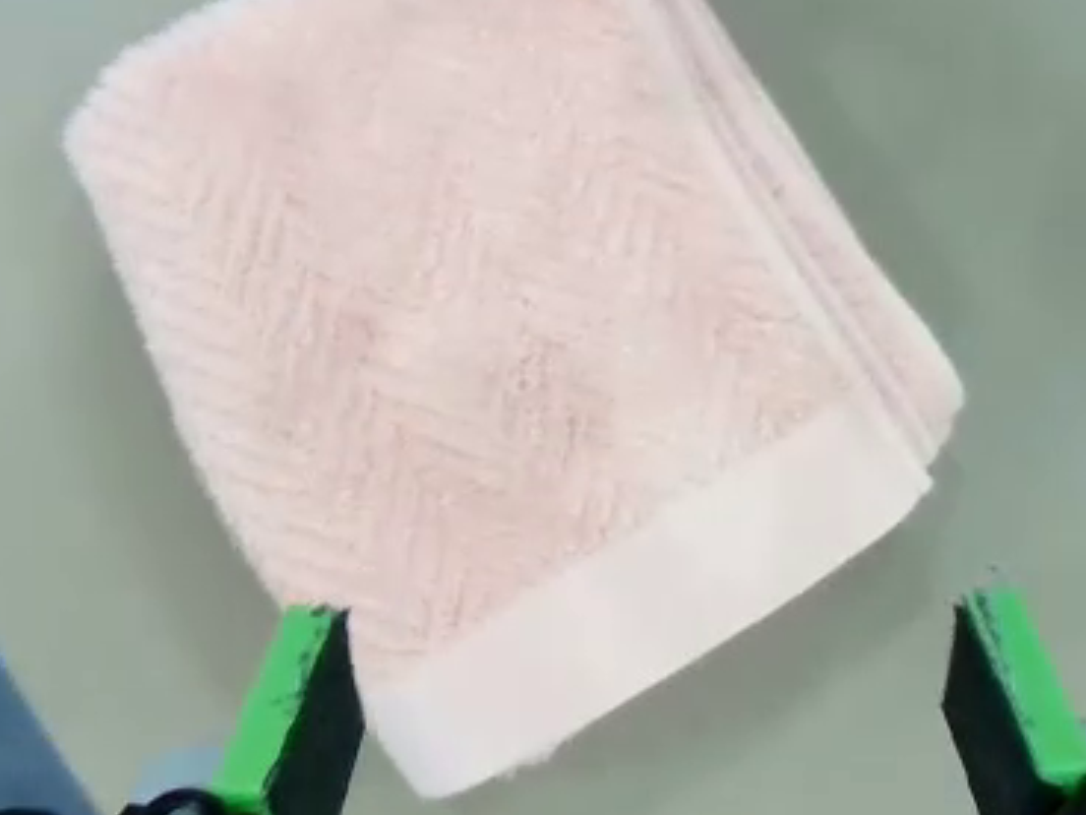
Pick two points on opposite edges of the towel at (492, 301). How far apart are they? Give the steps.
Physical size ≈ 20.8 cm
Edge pixels: (205, 485), (780, 119)
Size in the image = √((780 − 205)² + (485 − 119)²) = 682 px
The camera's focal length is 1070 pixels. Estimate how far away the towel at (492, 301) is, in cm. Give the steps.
Distance from the camera = focal length × physical size / size in the image = 1070 × 20.8 / 682 = 32.6 cm
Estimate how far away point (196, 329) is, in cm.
29.2
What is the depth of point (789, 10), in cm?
40.2
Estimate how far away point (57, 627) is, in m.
0.320
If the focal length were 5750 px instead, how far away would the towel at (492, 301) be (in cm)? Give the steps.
Distance from the camera = focal length × physical size / size in the image = 5750 × 20.8 / 682 = 175.4 cm
